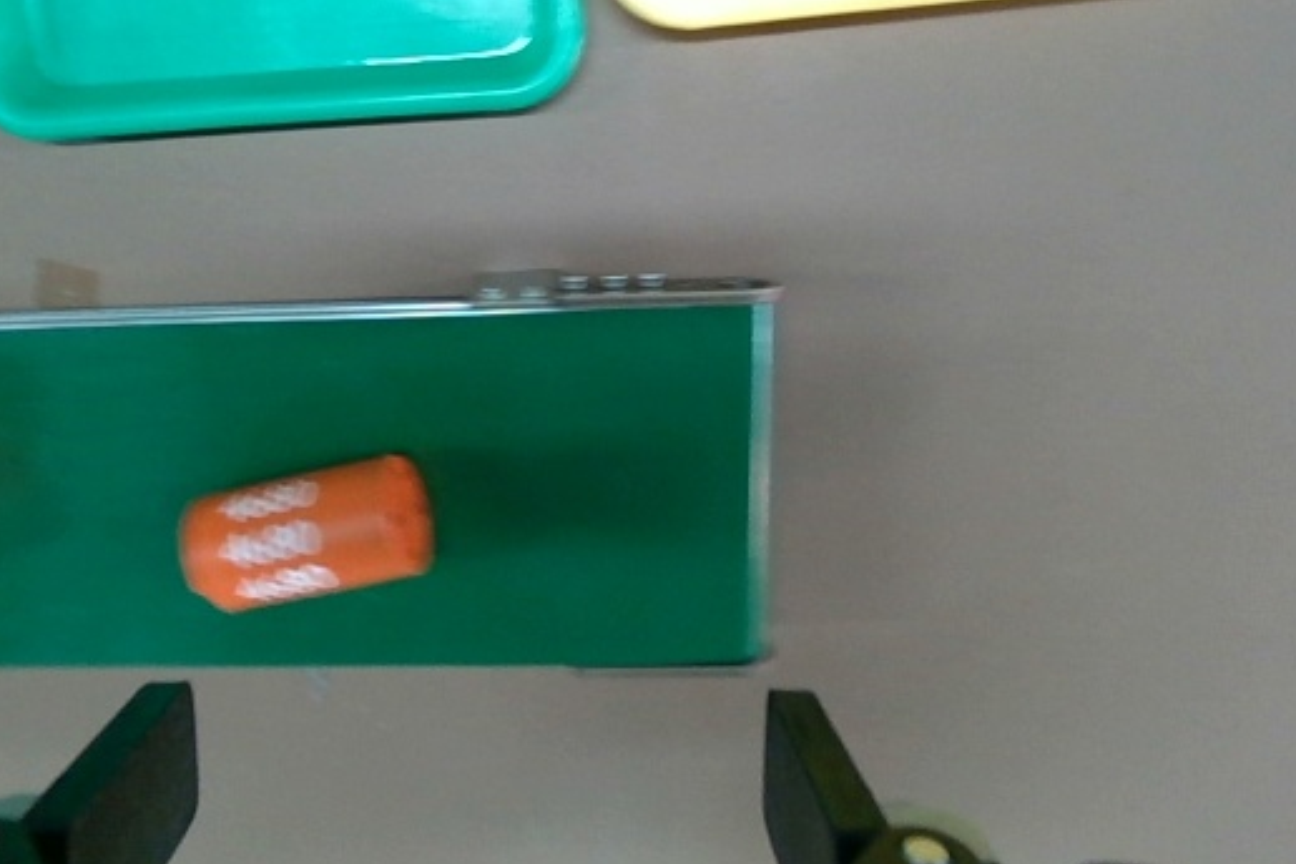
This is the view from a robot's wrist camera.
[request] If an object sitting exactly at the photo's centre swapped places with the orange cylinder located at (342, 526), which way would the orange cylinder located at (342, 526) move, right or left? Return JSON.
[reply] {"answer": "right"}
[request] Which way should the orange cylinder located at (342, 526) slide to get closer to the centre of the photo, left or right? Return JSON.
[reply] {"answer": "right"}
